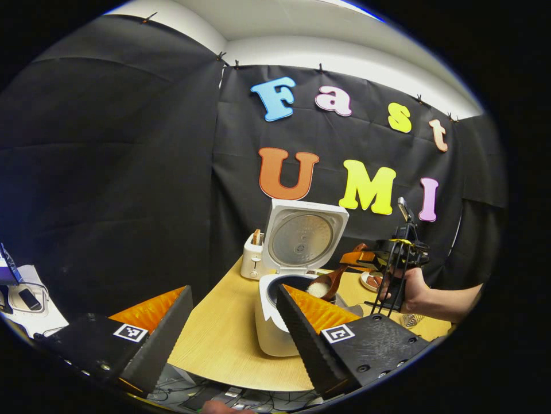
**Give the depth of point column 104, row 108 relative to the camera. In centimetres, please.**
roughly 32.7 cm

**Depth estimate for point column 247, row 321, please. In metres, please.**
roughly 0.437 m

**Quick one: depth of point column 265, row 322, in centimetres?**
roughly 32.4 cm

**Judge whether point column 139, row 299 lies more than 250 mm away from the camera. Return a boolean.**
true

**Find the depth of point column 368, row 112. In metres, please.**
roughly 0.865 m

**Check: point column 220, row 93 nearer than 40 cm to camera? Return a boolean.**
false

